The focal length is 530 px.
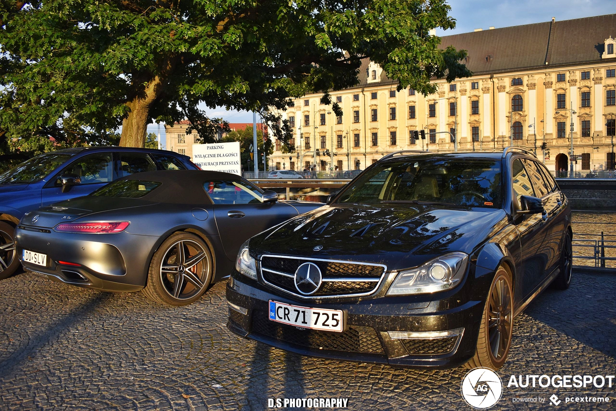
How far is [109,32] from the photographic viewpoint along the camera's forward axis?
12.5m

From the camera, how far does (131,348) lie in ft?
13.9

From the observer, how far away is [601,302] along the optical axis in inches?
223

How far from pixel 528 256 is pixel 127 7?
41.4ft

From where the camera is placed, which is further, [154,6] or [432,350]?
[154,6]

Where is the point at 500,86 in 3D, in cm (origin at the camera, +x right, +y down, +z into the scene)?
(2865, -1768, 7931)

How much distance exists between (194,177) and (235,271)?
2.50 metres

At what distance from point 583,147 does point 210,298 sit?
78.8 m

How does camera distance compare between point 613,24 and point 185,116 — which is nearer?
point 185,116

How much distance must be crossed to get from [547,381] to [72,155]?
6.79 meters

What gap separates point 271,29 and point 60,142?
600 inches

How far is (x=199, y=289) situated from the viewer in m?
5.68

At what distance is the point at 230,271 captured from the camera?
6.00 meters

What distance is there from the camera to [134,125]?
47.1 ft

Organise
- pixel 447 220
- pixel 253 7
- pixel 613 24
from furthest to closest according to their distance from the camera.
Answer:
1. pixel 613 24
2. pixel 253 7
3. pixel 447 220

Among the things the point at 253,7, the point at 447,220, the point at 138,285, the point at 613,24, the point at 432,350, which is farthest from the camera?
the point at 613,24

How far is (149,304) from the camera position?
568 cm

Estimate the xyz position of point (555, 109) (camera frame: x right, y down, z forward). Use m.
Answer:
(35.22, -13.65, 75.94)

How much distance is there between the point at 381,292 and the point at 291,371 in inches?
39.3

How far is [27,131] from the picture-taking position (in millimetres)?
20328

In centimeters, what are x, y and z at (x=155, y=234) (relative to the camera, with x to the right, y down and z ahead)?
(-148, 28, 520)

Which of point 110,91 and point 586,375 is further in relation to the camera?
point 110,91

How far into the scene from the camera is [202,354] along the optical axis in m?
4.07
